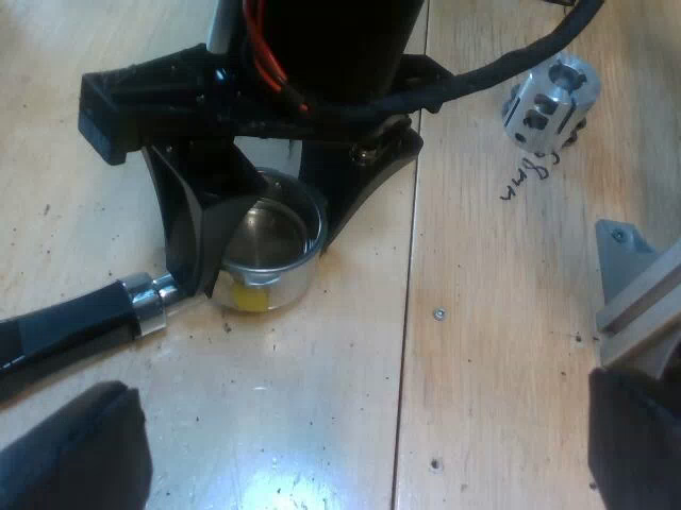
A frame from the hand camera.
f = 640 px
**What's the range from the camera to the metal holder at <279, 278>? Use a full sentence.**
In camera coordinates, the metal holder at <279, 278> has a depth of 10.4 inches.

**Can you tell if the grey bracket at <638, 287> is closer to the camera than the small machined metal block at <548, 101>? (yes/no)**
Yes.

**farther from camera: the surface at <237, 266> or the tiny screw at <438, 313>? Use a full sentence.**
From the camera's viewpoint, the farther of the surface at <237, 266> and the tiny screw at <438, 313> is the tiny screw at <438, 313>.

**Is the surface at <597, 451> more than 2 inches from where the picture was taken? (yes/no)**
Yes.

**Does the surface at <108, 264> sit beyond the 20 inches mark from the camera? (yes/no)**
No.

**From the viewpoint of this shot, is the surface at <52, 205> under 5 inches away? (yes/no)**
No.

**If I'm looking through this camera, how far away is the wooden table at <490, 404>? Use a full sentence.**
Seen from the camera, the wooden table at <490, 404> lies at a depth of 11.4 inches.

